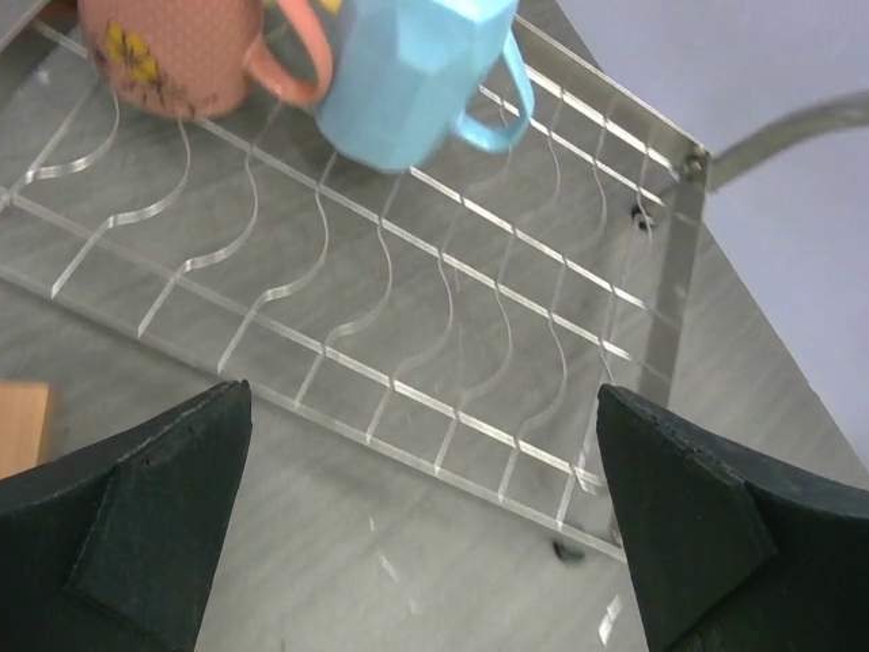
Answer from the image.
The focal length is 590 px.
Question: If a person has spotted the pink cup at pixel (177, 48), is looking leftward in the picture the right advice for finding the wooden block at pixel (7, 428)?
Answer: yes

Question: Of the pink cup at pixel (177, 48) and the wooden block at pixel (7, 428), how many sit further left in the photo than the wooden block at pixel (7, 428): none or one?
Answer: none

